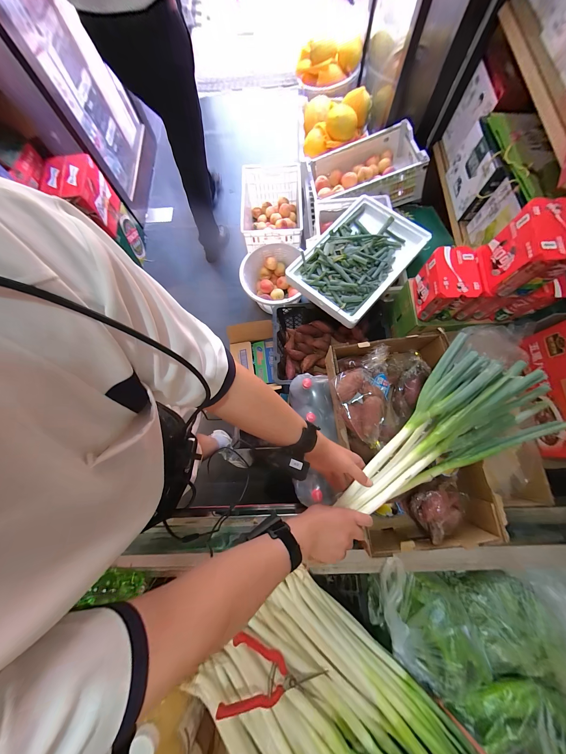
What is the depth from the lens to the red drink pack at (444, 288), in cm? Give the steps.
Edge pixels: (452, 246), (452, 317)
True span across the line of sight: about 22.5 cm
Span in pixels = 317 - 246 = 71 px
Focal length: about 240 px
Depth = focal length * true span / span in pixels = 240 * 22.5 / 71 = 76.1 cm
